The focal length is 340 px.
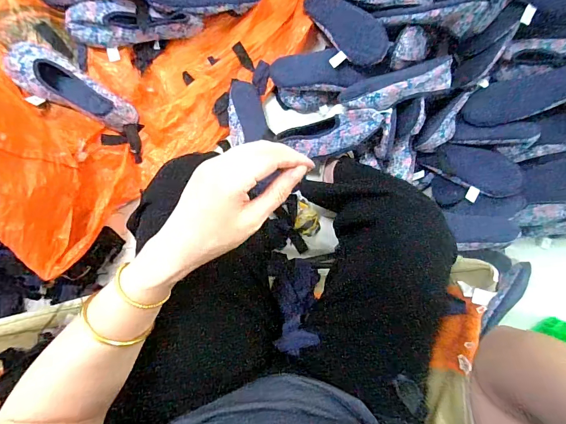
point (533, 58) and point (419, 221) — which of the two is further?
point (533, 58)

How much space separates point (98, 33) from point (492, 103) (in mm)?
883

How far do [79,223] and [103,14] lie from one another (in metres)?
0.429

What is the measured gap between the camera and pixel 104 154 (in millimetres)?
773

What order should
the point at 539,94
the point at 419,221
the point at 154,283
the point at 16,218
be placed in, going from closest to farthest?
the point at 154,283, the point at 419,221, the point at 16,218, the point at 539,94

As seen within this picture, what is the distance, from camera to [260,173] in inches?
10.42

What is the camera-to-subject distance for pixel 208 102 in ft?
2.613

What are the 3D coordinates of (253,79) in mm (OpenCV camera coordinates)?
(-68, -318, 828)

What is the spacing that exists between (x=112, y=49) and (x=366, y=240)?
67.5 centimetres

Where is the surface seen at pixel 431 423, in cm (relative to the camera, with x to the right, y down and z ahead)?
(21.2, 30.1, 46.2)

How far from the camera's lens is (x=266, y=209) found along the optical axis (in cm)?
28.0

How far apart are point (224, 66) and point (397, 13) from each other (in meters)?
0.398

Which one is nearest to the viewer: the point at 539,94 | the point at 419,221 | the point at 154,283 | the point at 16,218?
the point at 154,283

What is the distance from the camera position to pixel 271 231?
0.801m

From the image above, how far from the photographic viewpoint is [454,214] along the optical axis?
759 millimetres

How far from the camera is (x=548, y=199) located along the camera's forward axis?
700 mm

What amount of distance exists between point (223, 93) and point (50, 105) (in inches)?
13.78

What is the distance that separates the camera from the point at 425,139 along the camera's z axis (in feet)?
2.536

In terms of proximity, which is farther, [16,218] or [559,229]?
[559,229]

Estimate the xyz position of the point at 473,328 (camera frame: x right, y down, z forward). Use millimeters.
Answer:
(254, 156, 428)

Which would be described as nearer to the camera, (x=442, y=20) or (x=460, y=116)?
(x=442, y=20)

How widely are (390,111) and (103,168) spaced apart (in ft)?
2.059

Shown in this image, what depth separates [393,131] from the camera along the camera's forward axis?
71.9 cm
